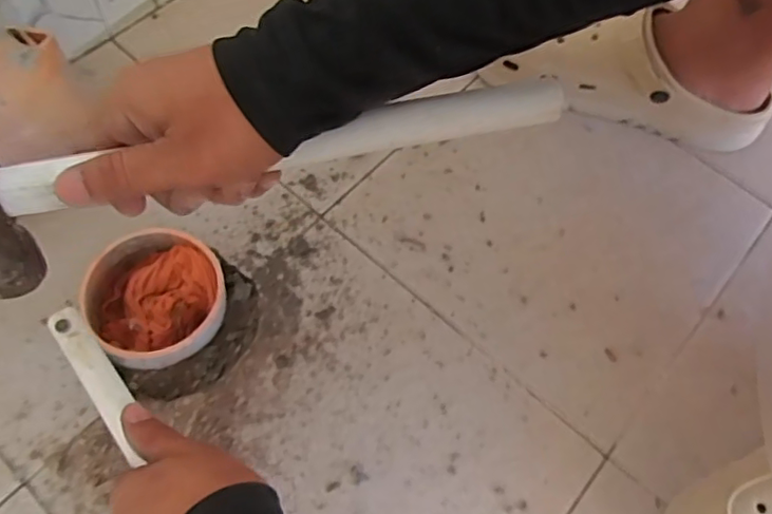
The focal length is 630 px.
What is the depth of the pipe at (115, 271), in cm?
50.8
